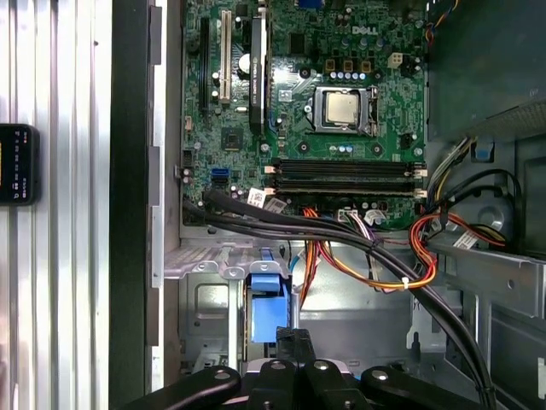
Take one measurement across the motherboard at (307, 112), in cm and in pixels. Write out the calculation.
Real size ~ 24.6 cm
Edges: (183, 110), (424, 115)
Size in pixels = sqrt((424 - 183)**2 + (115 - 110)**2) = 241 px
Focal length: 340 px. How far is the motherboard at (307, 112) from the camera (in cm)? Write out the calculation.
Distance from the camera = focal length * real size / size in pixels = 340 * 24.6 / 241 = 34.7 cm
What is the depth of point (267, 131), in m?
0.337
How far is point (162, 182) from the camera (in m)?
0.184
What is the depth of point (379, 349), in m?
0.362
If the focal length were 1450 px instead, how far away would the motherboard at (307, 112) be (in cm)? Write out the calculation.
Distance from the camera = focal length * real size / size in pixels = 1450 * 24.6 / 241 = 148.0 cm
